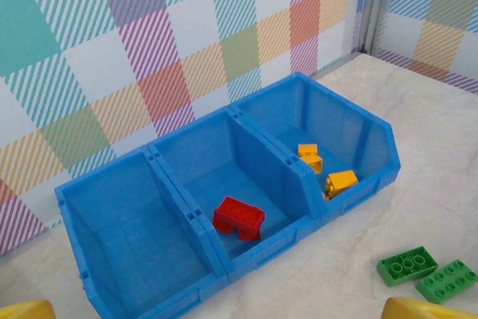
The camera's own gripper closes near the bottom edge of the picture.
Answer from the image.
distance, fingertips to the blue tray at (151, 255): 17.0 in
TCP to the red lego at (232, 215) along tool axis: 13.5 in
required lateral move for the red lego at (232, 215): right
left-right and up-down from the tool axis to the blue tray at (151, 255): 3.9 in to the left and 9.3 in down
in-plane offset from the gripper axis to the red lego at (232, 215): 1.0 in to the right and 6.4 in down
